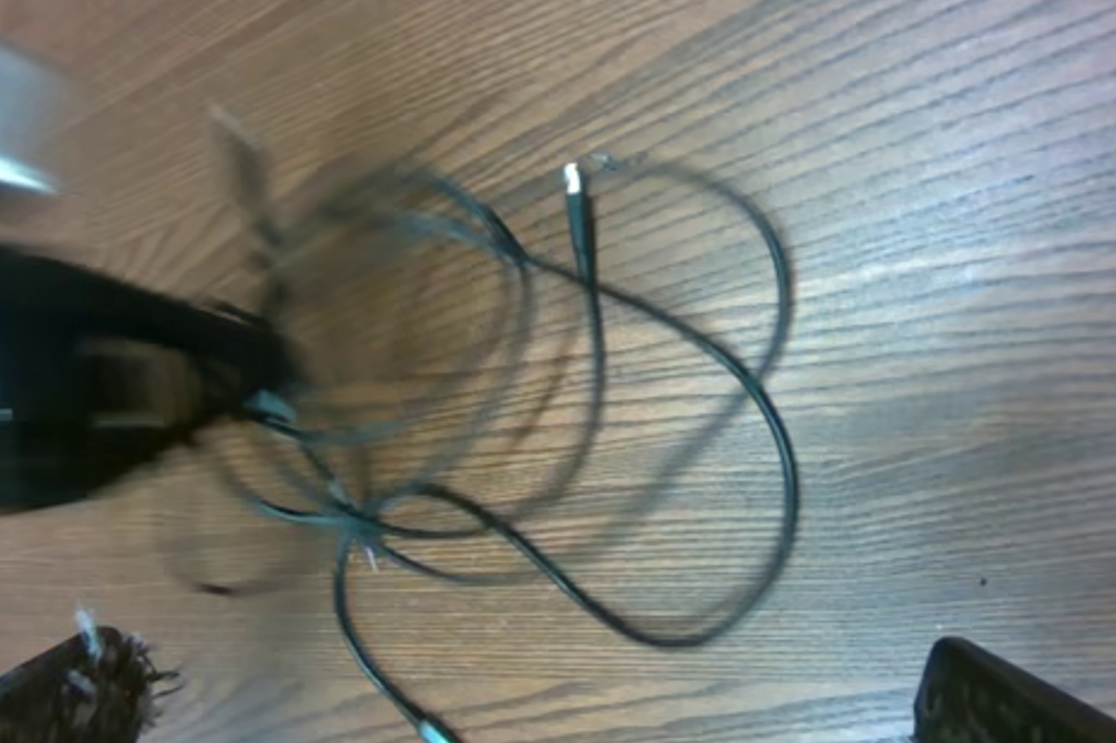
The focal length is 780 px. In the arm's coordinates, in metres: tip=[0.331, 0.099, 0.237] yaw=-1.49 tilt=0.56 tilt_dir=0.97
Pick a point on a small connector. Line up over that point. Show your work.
Small connector: pixel (443, 741)
Where the gripper would land: (811, 428)
Error right in the picture ≈ -0.180 m
Error up in the picture ≈ -0.179 m
Picture right, in the arm's axes = (cos(yaw), sin(yaw)) = (cos(-1.49), sin(-1.49)) = (0.081, -0.997)
Picture up, in the arm's axes = (-sin(yaw), cos(yaw)) = (0.997, 0.081)
Move = error right × picture right + error up × picture up = -0.180 × (0.081, -0.997) + (-0.179) × (0.997, 0.081) = (-0.193, 0.165) m
New position = tip + move = (0.331, 0.099) + (-0.193, 0.165) = (0.138, 0.264) m
Length of the move = √((-0.193)² + 0.165²) = 0.254 m
Lined up already (within 0.02 m)? 0.254 ≥ 0.02, so no
